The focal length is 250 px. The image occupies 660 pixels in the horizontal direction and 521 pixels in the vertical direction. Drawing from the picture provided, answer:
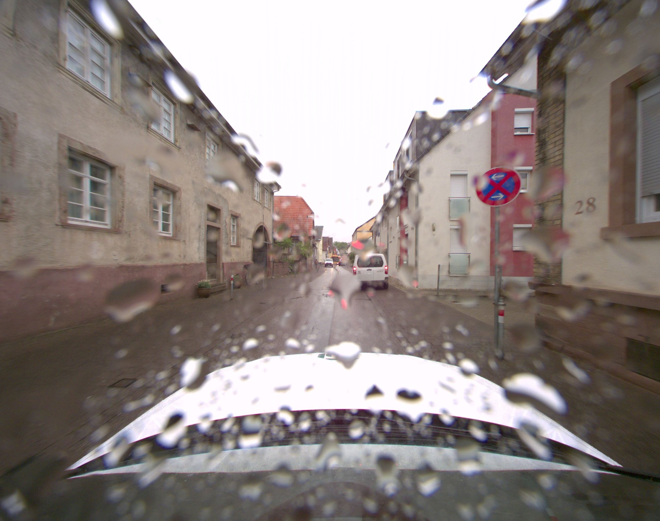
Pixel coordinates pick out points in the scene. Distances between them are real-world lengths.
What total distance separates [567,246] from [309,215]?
2909 centimetres

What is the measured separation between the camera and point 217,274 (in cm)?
1090

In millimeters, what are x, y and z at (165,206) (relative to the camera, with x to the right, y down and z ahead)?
(-5512, -1702, 8049)

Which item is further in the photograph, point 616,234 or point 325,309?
point 325,309

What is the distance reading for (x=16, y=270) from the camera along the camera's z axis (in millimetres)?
3978

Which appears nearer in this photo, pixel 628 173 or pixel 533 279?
pixel 628 173

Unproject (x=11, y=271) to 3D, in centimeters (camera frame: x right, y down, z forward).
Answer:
(-511, 19, 390)

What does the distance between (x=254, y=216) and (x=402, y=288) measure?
9.74 metres

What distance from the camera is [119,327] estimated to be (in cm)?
519

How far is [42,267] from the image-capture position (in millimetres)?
4341

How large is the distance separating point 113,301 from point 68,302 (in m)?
0.95

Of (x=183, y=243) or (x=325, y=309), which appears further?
(x=183, y=243)

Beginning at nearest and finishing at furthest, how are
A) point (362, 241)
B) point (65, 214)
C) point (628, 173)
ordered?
point (628, 173) < point (65, 214) < point (362, 241)

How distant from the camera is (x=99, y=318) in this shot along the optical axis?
536 centimetres

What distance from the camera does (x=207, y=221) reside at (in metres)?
9.80

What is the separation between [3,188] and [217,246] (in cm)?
712

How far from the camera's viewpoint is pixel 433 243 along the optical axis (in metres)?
12.8

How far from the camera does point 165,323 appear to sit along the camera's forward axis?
5.51 meters

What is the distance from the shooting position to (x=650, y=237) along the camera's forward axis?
2.87 m

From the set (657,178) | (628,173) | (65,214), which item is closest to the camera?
(657,178)

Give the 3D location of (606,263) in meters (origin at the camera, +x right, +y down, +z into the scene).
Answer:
(3.69, 0.06, 3.35)

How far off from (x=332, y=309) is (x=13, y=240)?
21.3 ft

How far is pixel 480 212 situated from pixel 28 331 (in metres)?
15.6
